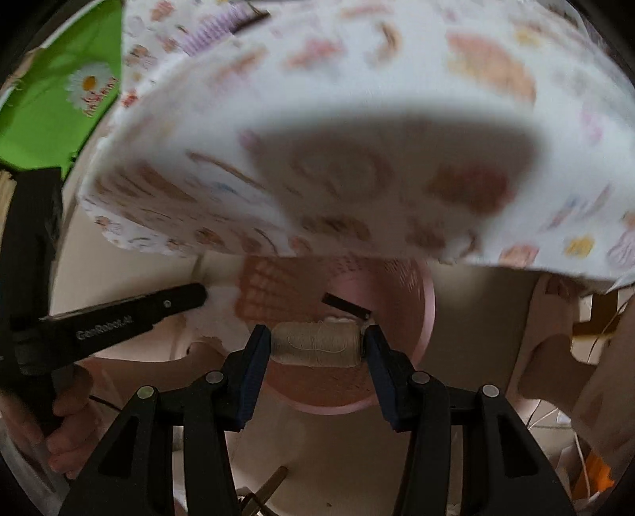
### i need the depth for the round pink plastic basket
21.4cm

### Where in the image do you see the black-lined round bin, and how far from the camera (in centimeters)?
Not in this picture

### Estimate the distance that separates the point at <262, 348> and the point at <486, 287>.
42.9cm

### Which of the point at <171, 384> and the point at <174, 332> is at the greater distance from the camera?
The point at <174, 332>

